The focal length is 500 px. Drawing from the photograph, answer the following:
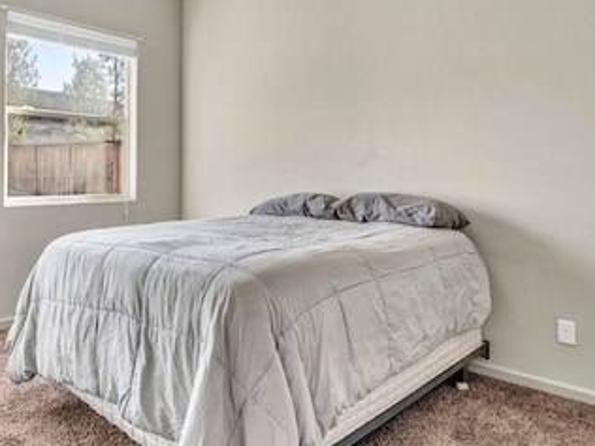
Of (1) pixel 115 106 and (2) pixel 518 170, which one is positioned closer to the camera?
(2) pixel 518 170

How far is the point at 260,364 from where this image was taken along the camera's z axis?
143 cm

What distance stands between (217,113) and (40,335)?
2461mm

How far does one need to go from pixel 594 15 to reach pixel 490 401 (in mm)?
1860

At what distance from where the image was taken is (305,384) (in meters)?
1.53

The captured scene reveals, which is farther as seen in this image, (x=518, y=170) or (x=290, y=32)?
(x=290, y=32)

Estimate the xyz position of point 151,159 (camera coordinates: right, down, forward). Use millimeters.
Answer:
(-1250, -546, 4087)

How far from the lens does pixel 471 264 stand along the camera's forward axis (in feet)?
8.85

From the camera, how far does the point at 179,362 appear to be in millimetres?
1583

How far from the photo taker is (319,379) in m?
1.60

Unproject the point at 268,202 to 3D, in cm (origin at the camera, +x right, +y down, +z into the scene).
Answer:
(-22, -15, 339)

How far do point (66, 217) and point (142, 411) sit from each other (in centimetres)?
229

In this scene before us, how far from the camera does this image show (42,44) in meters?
3.26

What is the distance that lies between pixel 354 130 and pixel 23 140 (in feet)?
7.47

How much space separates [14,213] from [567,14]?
341 centimetres

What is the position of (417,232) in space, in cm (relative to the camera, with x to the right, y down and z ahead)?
(54, 3, 257)

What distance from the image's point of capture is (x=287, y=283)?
160 cm

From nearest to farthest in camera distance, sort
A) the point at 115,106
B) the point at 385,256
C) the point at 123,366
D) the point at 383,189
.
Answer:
the point at 123,366
the point at 385,256
the point at 383,189
the point at 115,106

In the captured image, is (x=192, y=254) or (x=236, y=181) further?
(x=236, y=181)

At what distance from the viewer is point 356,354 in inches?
70.6

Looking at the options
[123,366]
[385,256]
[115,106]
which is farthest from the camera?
[115,106]

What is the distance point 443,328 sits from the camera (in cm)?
239

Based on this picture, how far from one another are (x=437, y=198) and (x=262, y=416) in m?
1.94
